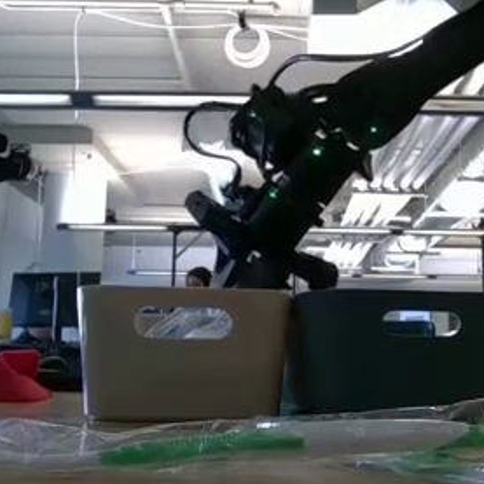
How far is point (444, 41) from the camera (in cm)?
51.9
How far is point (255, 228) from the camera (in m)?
0.572
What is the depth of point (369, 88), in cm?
52.1
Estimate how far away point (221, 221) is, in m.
0.524
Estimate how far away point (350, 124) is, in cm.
54.3
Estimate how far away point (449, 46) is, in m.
0.517
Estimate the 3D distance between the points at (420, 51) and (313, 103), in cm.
10.8
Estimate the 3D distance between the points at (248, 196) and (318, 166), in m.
0.090
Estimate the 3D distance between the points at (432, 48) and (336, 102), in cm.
9.9
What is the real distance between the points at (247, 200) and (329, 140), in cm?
10.7
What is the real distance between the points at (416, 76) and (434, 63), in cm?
1.8
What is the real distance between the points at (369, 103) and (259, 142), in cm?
11.8
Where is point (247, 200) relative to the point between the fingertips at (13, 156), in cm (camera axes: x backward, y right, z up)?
-18.2, 16.5, 0.4
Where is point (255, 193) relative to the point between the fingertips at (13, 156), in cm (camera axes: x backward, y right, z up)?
-17.5, 17.5, 1.0
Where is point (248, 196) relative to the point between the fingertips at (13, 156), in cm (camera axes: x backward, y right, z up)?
-18.3, 16.7, 0.8
